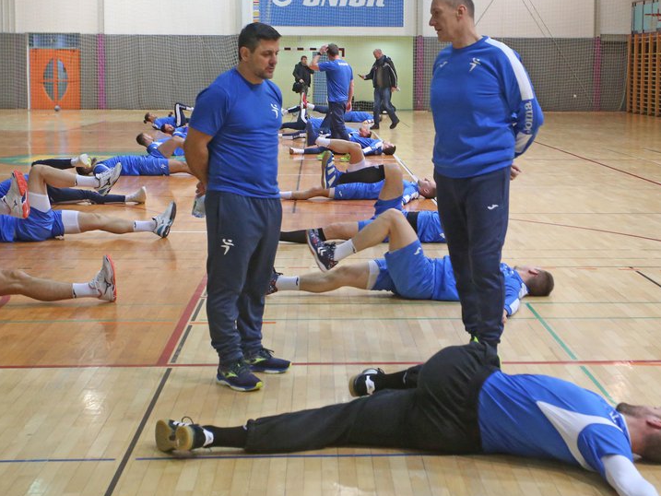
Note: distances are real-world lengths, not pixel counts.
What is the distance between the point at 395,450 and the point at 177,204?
8160 mm

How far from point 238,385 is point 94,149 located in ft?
45.5

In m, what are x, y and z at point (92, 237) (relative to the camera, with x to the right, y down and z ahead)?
(-2.42, -0.11, 9.43)

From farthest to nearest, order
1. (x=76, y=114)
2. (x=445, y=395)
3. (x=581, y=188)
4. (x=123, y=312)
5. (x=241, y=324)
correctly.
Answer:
(x=76, y=114) > (x=581, y=188) > (x=123, y=312) > (x=241, y=324) > (x=445, y=395)

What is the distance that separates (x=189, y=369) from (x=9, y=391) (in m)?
1.00

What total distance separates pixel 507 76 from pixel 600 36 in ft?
93.6

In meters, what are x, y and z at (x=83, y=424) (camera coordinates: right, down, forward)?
(-1.21, 0.86, 4.51)

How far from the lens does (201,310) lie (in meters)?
6.73

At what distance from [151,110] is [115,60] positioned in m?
2.05

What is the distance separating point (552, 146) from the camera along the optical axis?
66.1 ft

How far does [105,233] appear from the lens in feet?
31.6

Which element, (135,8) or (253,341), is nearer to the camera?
(253,341)

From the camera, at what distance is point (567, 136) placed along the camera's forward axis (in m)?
22.5

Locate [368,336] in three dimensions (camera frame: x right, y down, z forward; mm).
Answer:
(246, 574, 6053)

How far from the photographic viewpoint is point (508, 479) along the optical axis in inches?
156

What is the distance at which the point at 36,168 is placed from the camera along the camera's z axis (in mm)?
8737

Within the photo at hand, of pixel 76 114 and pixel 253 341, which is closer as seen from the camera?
pixel 253 341

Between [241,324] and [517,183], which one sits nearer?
[241,324]

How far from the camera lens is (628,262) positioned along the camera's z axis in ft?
27.2

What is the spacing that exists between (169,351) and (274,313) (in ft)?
3.57

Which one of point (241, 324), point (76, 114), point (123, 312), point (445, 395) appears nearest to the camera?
point (445, 395)

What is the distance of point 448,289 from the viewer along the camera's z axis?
6919 mm

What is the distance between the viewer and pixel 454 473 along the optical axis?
402cm
